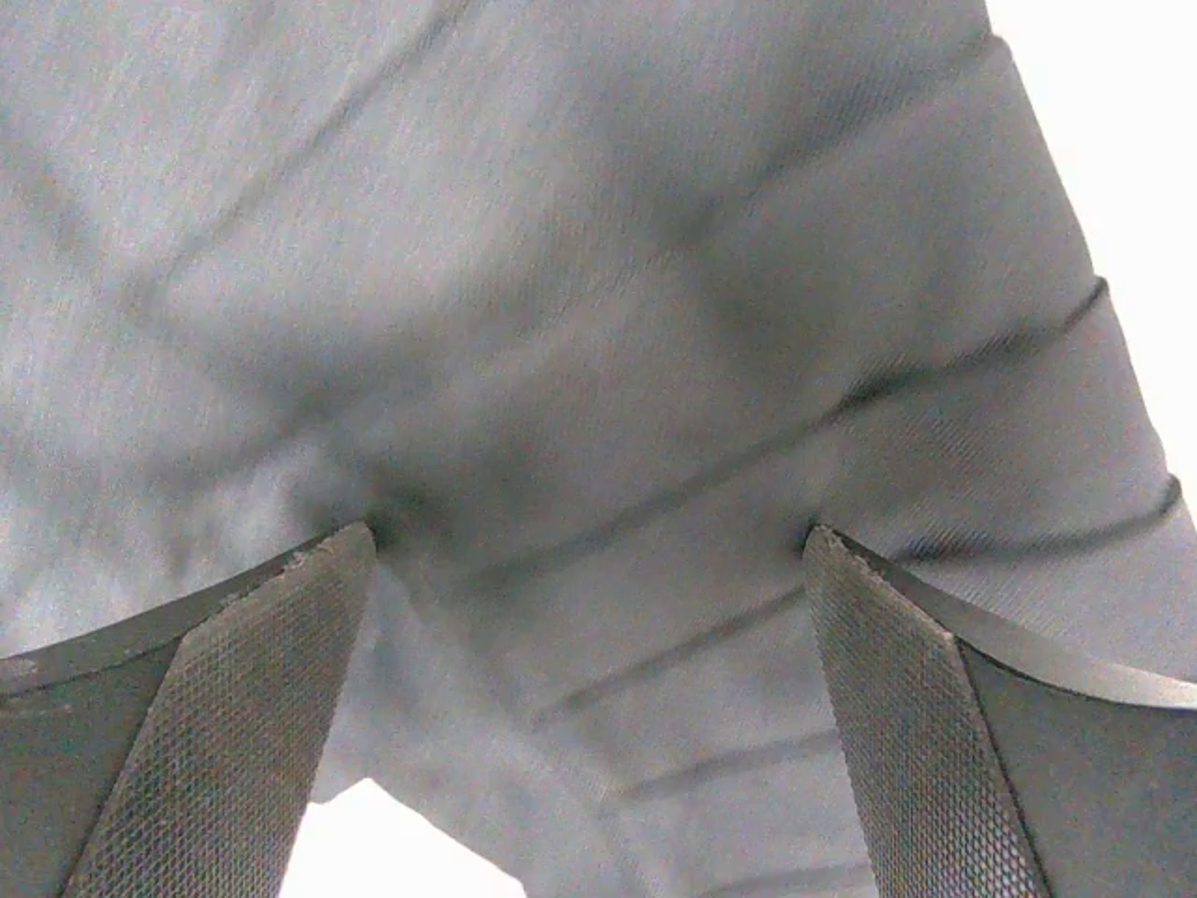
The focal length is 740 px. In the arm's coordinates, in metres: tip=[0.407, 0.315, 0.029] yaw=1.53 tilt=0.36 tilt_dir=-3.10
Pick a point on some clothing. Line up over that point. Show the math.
Clothing: at (595, 298)
Where the gripper would land: (586, 537)
Gap right in the image ~ 0.004 m
Gap up in the image ~ 0.053 m
Image right, in the arm's axes = (cos(yaw), sin(yaw)) = (cos(1.53), sin(1.53)) = (0.041, 0.999)
Image up, in the arm's axes = (-sin(yaw), cos(yaw)) = (-0.999, 0.041)
Move = gap right * image right + gap up * image up = 0.004 * (0.041, 0.999) + 0.053 * (-0.999, 0.041) = (-0.053, 0.006) m
Goal = tip + move = (0.407, 0.315) + (-0.053, 0.006) = (0.354, 0.321) m
Length of the move = sqrt((-0.053)**2 + 0.006**2) = 0.053 m
Lined up before the move (within 0.02 m)? 0.053 >= 0.02, so no
